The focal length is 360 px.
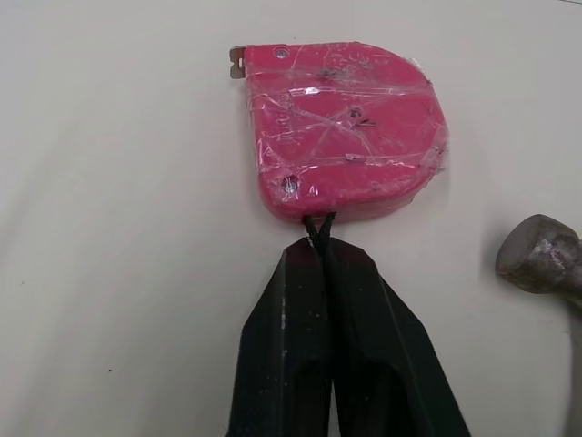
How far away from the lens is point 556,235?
0.306 ft

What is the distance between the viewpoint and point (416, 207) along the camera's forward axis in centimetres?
11.2

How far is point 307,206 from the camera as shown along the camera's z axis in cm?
9.2

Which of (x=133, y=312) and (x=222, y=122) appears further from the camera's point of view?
(x=222, y=122)

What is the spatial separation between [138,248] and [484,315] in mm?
100

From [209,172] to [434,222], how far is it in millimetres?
73

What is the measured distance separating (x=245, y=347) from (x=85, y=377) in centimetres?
5.3

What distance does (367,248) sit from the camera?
105mm

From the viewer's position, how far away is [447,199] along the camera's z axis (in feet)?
0.370

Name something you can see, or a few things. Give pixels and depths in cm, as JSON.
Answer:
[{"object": "tape measure", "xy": [350, 127], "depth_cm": 9.9}]

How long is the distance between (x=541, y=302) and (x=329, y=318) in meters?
0.067

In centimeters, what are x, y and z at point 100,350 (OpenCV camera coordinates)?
(-4.9, 3.3, 9.2)

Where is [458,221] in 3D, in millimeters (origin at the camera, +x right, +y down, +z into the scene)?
(53, 0, 109)

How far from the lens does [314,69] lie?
11.1cm

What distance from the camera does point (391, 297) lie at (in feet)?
0.240

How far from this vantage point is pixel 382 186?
0.094 meters
